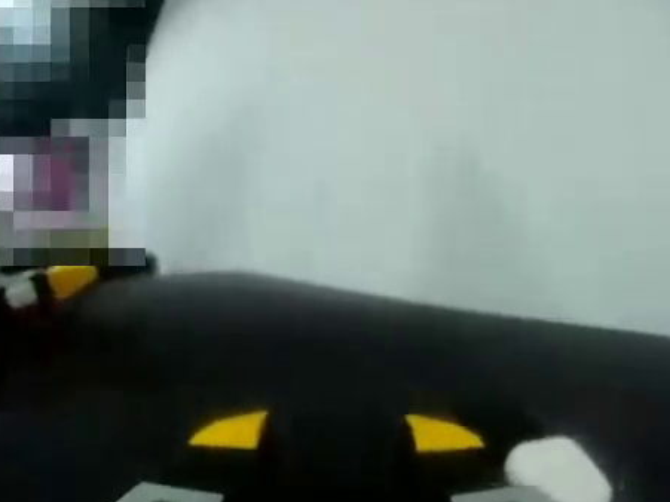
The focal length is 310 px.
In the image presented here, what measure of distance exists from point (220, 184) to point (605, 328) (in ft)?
3.59

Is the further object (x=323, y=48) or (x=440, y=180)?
(x=323, y=48)

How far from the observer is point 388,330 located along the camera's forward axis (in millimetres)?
377

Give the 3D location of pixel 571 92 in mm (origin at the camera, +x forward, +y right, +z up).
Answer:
(388, 414, 292)

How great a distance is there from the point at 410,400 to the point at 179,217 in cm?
123.3

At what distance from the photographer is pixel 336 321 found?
0.42 m

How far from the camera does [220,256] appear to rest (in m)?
1.01

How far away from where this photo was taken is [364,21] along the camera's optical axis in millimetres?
634

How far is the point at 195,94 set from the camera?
1.10m

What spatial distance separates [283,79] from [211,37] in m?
0.62

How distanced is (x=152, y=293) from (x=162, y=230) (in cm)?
91.4

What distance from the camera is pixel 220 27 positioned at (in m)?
1.01

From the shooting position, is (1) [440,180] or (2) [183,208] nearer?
(1) [440,180]

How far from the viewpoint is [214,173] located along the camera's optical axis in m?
1.01

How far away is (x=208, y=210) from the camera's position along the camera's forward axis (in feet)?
3.42

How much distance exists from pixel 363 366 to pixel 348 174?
508 millimetres

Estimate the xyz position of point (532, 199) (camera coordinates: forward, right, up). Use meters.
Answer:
(0.460, 0.337, 0.094)

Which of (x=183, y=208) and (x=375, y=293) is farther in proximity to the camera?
(x=183, y=208)

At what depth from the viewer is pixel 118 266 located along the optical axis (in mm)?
1133

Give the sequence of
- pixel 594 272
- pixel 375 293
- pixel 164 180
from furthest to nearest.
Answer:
pixel 164 180 → pixel 375 293 → pixel 594 272

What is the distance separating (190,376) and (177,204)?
3.775ft

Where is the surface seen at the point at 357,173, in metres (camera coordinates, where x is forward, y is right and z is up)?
(0.677, 0.048, 0.172)

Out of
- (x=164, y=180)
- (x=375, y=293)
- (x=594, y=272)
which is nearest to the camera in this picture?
(x=594, y=272)
